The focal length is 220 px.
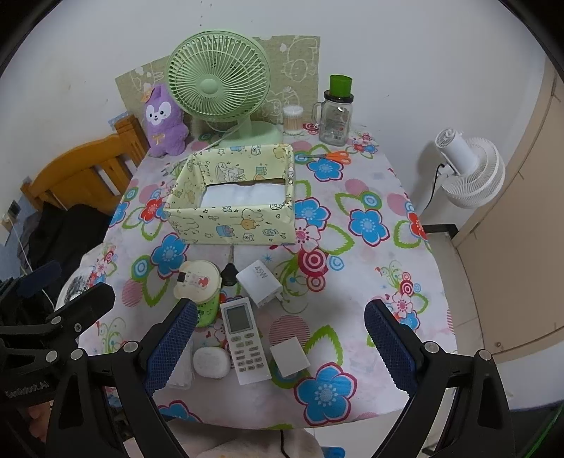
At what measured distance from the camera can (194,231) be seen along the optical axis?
0.331m

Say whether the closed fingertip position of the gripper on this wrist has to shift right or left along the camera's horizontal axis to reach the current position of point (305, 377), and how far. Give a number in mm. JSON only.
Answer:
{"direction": "right", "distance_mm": 33}

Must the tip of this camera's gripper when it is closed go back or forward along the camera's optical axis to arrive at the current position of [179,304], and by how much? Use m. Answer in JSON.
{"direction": "back", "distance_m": 0.030}

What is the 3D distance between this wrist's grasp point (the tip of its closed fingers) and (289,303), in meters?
0.193

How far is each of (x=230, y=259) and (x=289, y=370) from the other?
200mm

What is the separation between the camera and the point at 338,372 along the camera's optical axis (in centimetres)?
25.3

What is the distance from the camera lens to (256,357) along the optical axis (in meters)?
0.254

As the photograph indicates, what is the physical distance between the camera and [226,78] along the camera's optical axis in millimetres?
297

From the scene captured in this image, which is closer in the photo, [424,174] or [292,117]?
[292,117]

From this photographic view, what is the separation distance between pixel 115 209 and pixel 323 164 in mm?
909

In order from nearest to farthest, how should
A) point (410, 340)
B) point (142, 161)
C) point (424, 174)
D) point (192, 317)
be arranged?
1. point (410, 340)
2. point (192, 317)
3. point (142, 161)
4. point (424, 174)

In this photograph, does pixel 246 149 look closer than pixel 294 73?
Yes

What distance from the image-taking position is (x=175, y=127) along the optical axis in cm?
48.7

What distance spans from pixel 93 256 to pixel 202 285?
1.837 feet

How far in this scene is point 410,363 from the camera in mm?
60

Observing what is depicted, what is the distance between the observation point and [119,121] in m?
0.459

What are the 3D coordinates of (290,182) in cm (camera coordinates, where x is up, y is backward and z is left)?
(8.5, -30.7, -1.5)

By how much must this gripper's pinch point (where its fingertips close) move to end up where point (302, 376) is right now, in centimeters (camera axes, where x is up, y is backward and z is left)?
(-14.8, -12.5, -2.9)

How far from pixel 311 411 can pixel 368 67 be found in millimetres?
783

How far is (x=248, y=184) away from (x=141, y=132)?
1.530ft

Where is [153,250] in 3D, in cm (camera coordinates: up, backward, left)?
(-1.9, -37.3, 24.7)

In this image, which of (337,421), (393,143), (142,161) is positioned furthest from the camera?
(393,143)

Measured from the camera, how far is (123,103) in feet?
1.461

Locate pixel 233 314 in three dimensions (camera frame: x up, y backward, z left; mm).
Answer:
(-103, -288, 65)

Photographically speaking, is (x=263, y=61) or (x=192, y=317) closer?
(x=192, y=317)

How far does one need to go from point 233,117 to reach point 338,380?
0.520 m

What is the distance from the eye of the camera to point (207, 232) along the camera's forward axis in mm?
333
